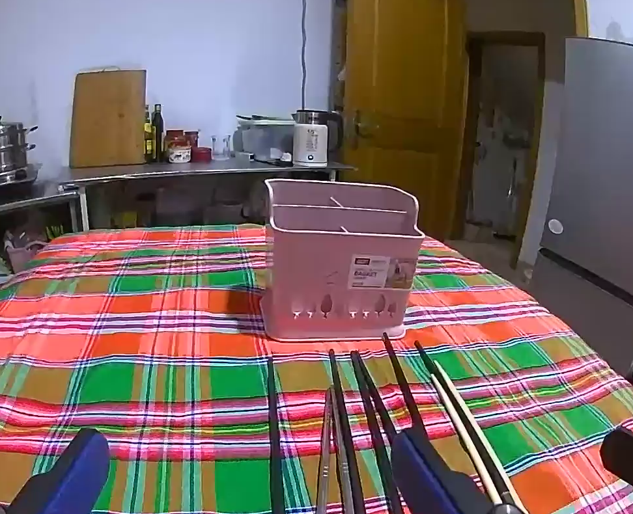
- I want to know how far the chopsticks located at (x=348, y=485) is from the camera.
A) 3.2cm
B) 21.9cm
C) 11.6cm
D) 6.1cm
- B
- Could you estimate how far the pink basket located at (x=339, y=265) is from the camera?
A) 11.2cm
B) 66.4cm
C) 36.7cm
D) 20.3cm
- C
- Find the distance between the surface at (x=165, y=114) and the camera.
A) 165.1cm
B) 85.4cm
- A
- Give the depth of the table located at (x=138, y=360) relative to the camera.
A) 50.8cm
B) 31.0cm
C) 19.0cm
D) 11.6cm
- B
- Measured from the camera, is the surface at (x=367, y=22) farther than the surface at (x=464, y=228)?
A) Yes
B) No
- B
- What's the distance from my viewpoint to the surface at (x=64, y=153)?
A) 146.5cm
B) 84.2cm
- A
- Which has the lower depth value, the surface at (x=213, y=452) or the surface at (x=151, y=80)?
A) the surface at (x=151, y=80)
B) the surface at (x=213, y=452)
- B
